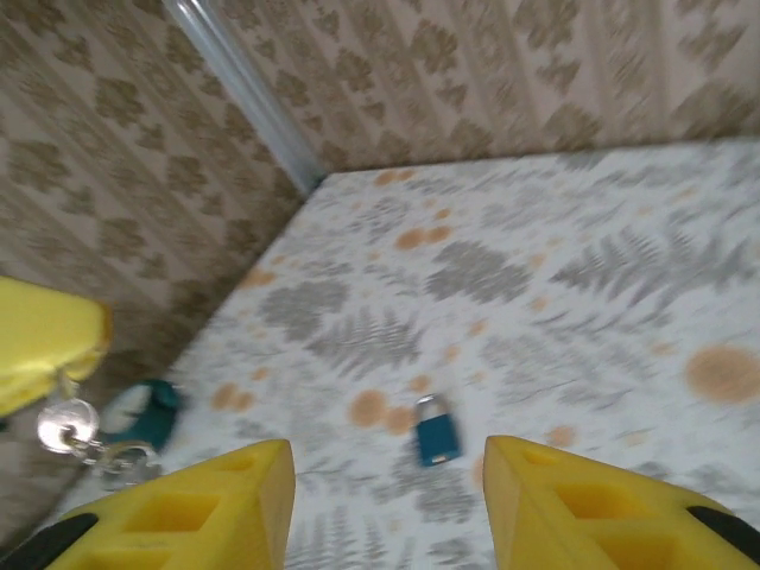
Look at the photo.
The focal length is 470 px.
Operator: Does a 10 millimeters opening suffice to grasp the small blue padlock located at (436, 436) across its width? Write 1 for yes and 0 for no.
Robot: 0
Operator: Let me know the depth of the key located at (67, 424). I need it in mm.
Robot: 158
Operator: How far off is the small blue padlock located at (436, 436) from whoever took this picture, in mm?
Robot: 382
